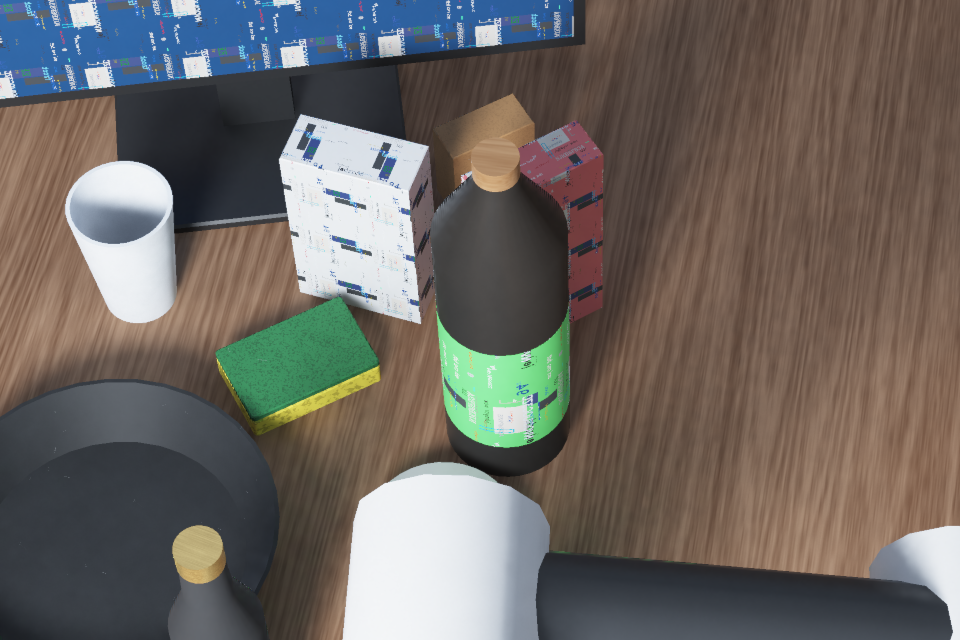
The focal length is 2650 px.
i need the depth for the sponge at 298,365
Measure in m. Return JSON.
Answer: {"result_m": 1.88}
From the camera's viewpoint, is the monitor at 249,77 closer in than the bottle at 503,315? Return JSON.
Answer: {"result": false}
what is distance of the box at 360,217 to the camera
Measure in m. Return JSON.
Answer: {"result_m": 1.84}
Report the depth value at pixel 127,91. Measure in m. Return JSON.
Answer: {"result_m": 1.96}
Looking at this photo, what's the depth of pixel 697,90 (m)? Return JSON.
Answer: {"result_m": 2.04}
